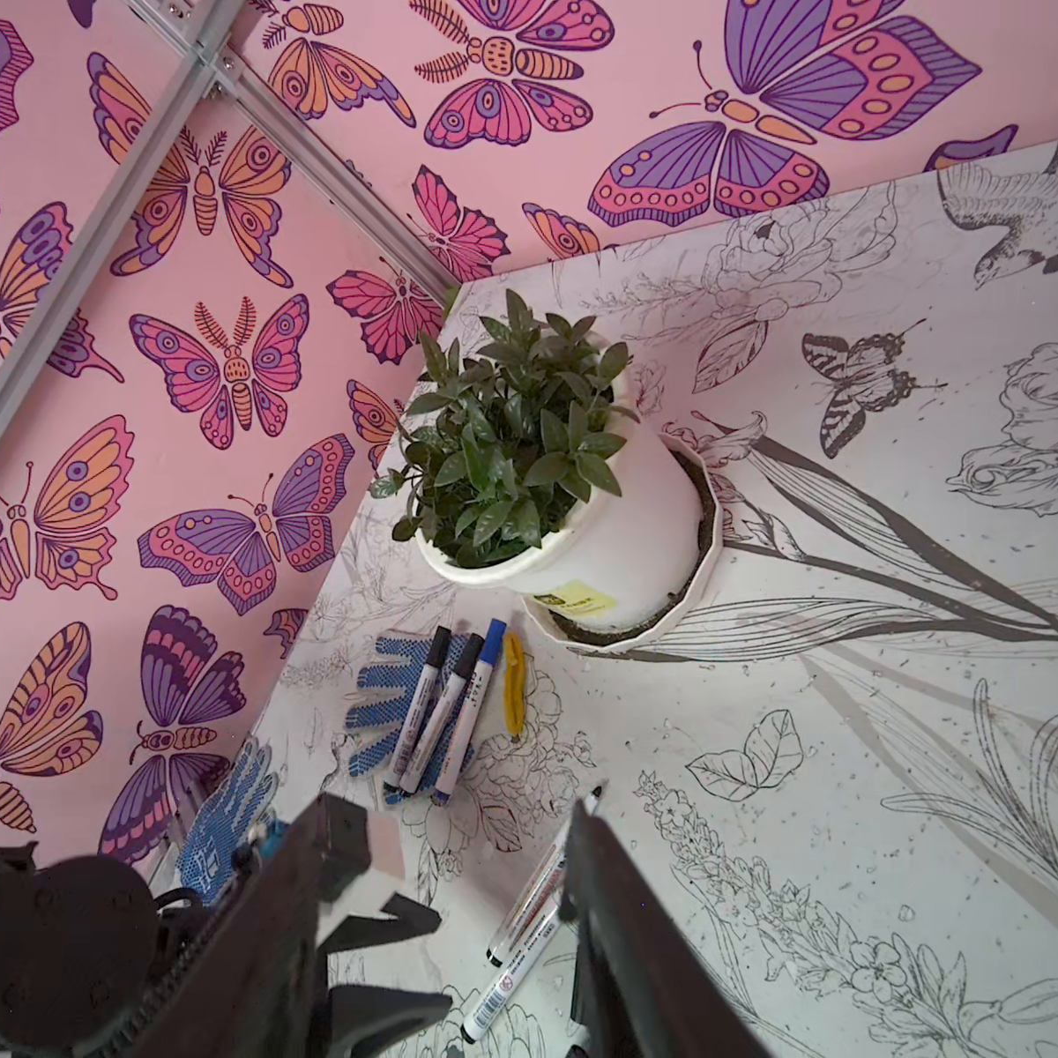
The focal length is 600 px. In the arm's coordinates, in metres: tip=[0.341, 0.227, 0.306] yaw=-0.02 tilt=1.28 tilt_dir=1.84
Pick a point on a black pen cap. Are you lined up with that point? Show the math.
Black pen cap: at (477, 641)
Spot straight below the gripper: (910, 972)
Gap right in the image ≈ -0.210 m
Gap up in the image ≈ 0.220 m
Image right, in the arm's axes = (cos(yaw), sin(yaw)) = (cos(-0.02), sin(-0.02)) = (1.000, -0.020)
Image up, in the arm's axes = (-sin(yaw), cos(yaw)) = (0.020, 1.000)
Move = gap right · image right + gap up · image up = -0.210 · (1.000, -0.020) + 0.220 · (0.020, 1.000) = (-0.206, 0.224) m
Goal = tip + move = (0.341, 0.227) + (-0.206, 0.224) = (0.135, 0.451) m
Length of the move = √((-0.206)² + 0.224²) = 0.304 m
Lined up (within 0.02 m)? 0.304 ≥ 0.02, so no
